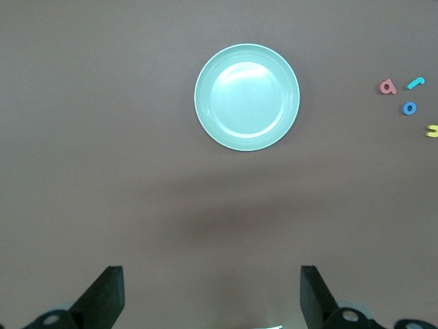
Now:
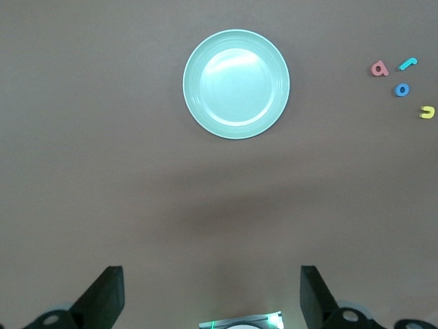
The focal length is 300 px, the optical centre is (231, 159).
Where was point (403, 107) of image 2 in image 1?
[410, 125]
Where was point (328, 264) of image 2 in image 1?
[331, 279]
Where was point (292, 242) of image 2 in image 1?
[296, 256]
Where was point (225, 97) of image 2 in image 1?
[235, 109]
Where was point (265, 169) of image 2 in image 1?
[272, 181]
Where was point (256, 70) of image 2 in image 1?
[267, 83]
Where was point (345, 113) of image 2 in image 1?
[353, 129]
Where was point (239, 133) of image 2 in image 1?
[247, 145]
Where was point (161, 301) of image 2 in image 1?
[162, 311]
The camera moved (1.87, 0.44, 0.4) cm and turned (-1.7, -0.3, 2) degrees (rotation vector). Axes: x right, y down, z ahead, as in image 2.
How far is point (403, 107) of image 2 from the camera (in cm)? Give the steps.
In image 1: (410, 125)
Lens distortion: small
With the camera's turn undone = (410, 125) rotated by (1.7, 0.3, -2) degrees = (411, 110)
Parallax in x = 411 - 403 = 8 px, too small to triangulate
Depth by eye: about 59.2 cm
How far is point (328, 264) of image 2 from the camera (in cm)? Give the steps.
In image 1: (331, 279)
Lens distortion: small
With the camera's turn undone = (331, 279) rotated by (1.7, 0.3, -2) degrees = (336, 265)
Parallax in x = 336 - 328 = 8 px, too small to triangulate
Depth by eye: about 66.6 cm
